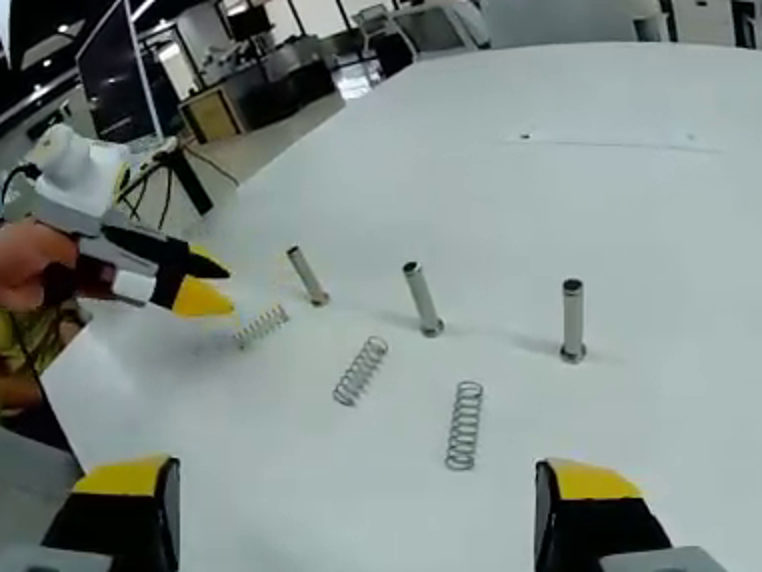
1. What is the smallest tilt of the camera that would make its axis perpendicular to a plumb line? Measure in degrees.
37
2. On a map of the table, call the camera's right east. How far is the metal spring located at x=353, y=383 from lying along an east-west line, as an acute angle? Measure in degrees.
60
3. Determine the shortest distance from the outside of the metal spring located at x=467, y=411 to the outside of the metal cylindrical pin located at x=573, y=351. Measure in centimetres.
5.5
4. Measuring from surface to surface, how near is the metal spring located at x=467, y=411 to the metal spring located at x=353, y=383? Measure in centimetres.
6.4
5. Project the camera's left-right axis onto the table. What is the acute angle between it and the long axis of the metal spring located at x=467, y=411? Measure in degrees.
75
